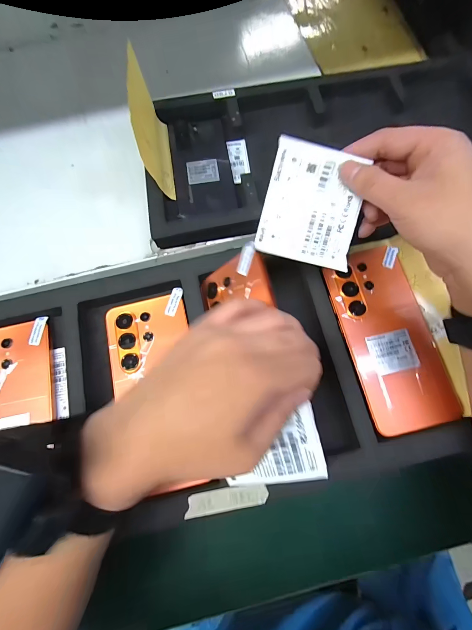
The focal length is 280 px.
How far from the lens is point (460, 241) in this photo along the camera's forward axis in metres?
0.168

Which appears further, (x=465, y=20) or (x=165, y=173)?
(x=465, y=20)

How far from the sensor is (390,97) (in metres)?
0.407

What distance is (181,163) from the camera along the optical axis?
0.382 meters

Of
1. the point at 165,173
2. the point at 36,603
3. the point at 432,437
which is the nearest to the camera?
the point at 36,603

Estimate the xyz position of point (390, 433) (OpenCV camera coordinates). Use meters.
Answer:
(0.132, 0.101, 0.243)

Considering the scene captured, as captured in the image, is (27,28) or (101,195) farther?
(27,28)

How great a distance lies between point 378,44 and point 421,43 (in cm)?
7.5

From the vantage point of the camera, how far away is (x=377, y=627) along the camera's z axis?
0.849ft

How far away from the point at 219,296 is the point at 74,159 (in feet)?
1.110

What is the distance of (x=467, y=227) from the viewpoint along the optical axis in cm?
16.5

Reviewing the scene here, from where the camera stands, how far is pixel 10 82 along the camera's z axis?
474mm

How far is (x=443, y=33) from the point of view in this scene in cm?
46.9

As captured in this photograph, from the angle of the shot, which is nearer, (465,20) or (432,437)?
(432,437)

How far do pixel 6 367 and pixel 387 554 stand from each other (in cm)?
42.5

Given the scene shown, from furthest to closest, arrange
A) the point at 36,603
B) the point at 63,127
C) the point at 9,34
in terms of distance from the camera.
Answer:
the point at 9,34
the point at 63,127
the point at 36,603

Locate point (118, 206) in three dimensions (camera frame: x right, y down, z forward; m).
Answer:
(-0.161, -0.148, 0.390)

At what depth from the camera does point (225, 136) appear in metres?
0.405

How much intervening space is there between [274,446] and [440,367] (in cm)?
17.4

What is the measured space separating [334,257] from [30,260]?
378 mm

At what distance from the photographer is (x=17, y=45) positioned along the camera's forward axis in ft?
1.628

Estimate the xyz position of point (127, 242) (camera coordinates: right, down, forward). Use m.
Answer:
(-0.142, -0.095, 0.373)

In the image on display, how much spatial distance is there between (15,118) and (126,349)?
0.468 meters
